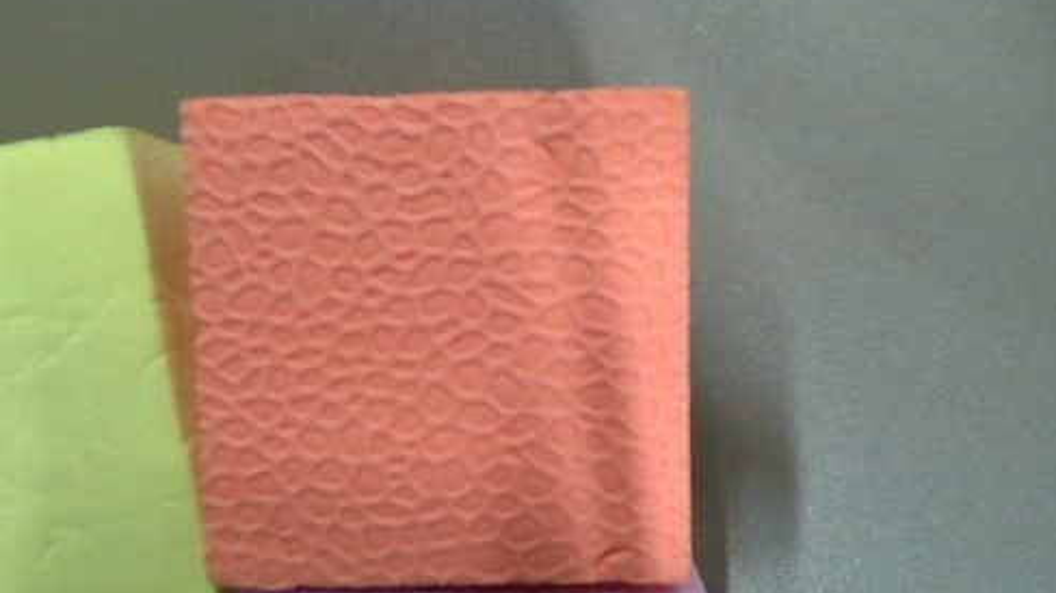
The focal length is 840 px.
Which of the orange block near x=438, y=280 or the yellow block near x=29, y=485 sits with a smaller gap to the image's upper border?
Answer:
The orange block.
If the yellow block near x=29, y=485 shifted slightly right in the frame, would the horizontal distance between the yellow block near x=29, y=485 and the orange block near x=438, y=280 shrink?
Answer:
Yes.
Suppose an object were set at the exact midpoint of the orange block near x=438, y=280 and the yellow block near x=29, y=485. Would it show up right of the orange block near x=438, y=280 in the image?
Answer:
No.
